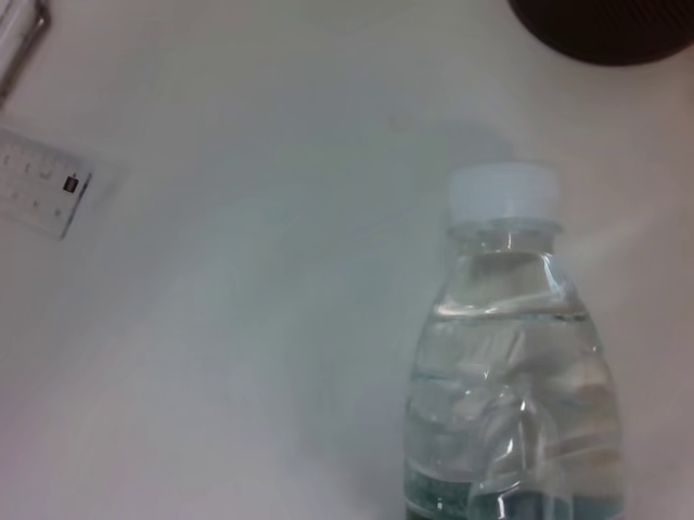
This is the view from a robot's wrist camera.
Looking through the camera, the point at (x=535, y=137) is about 22.6 centimetres away.
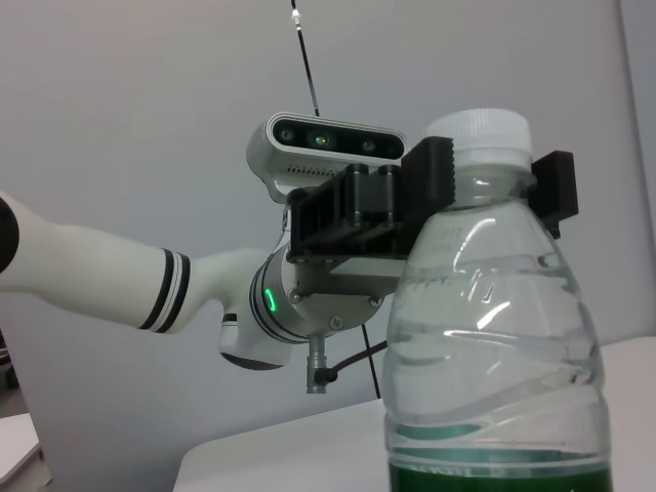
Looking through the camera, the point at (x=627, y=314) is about 77.9 centimetres away.
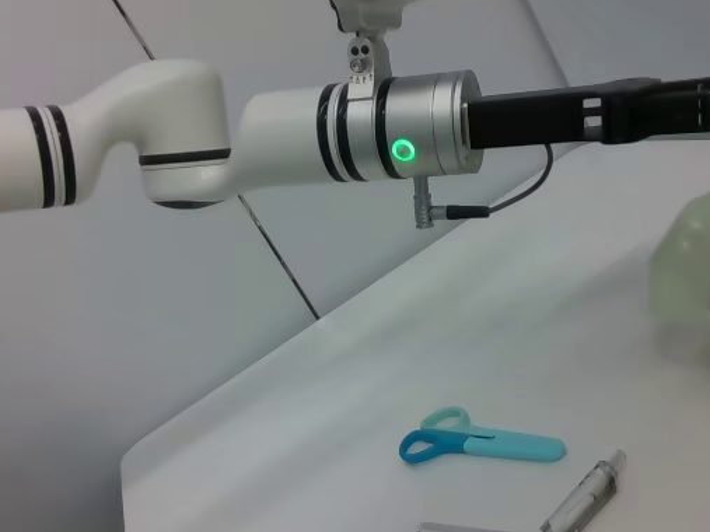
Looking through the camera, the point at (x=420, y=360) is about 66.4 centimetres away.
